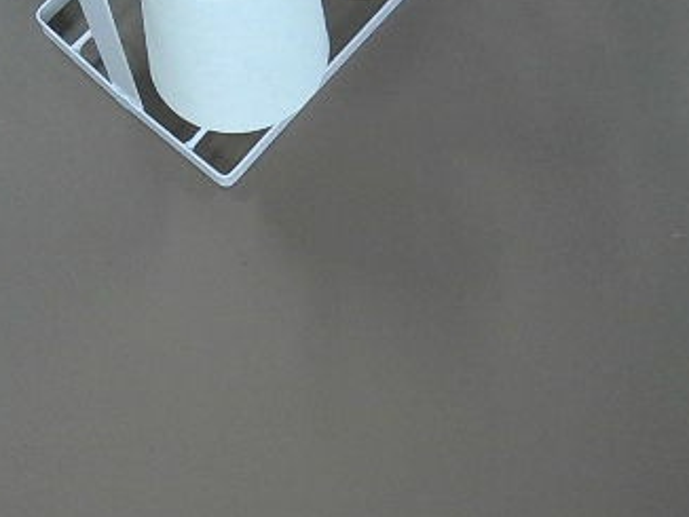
Prompt: How far into the scene is pixel (309,165), counting from the camera?
Response: Maybe 48.5 cm.

Prompt: How long would a straight line from pixel (172,374) to pixel (309,165) be?
Response: Estimated: 12.2 cm.

Prompt: Check whether the distance from the camera to pixel (387,237) is below 20 cm. (yes/no)
Response: No

Prompt: Where along the depth axis is pixel (189,383), counting from the camera?
Response: I'd say 45.5 cm.

Prompt: Estimate how far from the lens pixel (172,374) is.
Response: I'd say 45.6 cm.

Prompt: Pixel (17,311) is how far from the camera?
Response: Roughly 45.8 cm.

Prompt: how far away is pixel (36,461) from the camera in this shot
Response: Its depth is about 44.1 cm.

Prompt: For this image, determine the depth of pixel (34,245).
Response: Maybe 46.6 cm.

